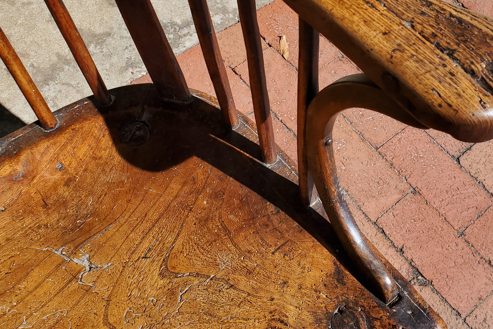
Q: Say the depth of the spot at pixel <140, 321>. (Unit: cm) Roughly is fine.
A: ~77 centimetres
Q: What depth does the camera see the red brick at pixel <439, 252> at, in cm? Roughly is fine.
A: ~124 centimetres
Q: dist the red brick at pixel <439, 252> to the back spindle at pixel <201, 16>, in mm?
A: ~626 millimetres
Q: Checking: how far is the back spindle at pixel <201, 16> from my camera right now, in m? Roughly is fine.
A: ~0.79 metres
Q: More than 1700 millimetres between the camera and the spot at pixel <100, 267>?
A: No
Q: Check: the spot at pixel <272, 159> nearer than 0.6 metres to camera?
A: No
